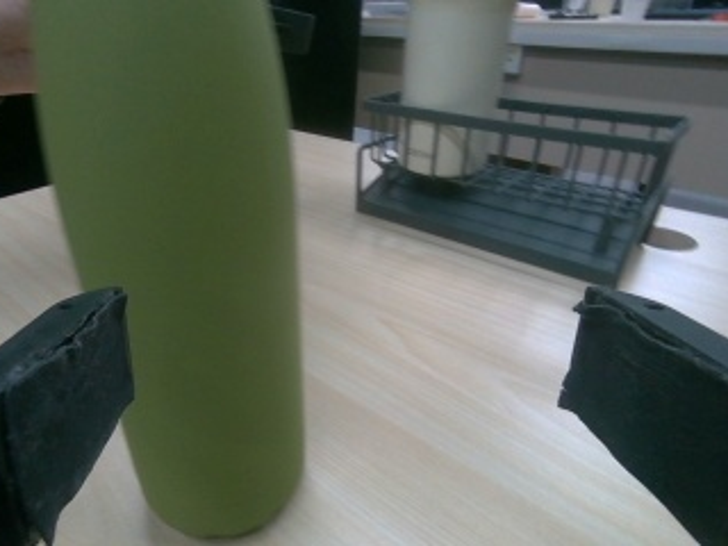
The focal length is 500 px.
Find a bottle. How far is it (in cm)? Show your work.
Location: (185, 262)
Opposite edges: (77, 273), (297, 257)
Apparent size = sqrt((297 - 77)^2 + (273 - 257)^2) = 221 px
Real size: about 6.4 cm
Depth = focal length * real size / apparent size = 500 * 6.4 / 221 = 14.5 cm
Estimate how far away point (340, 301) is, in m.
0.337
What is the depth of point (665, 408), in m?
0.071
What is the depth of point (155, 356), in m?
0.145
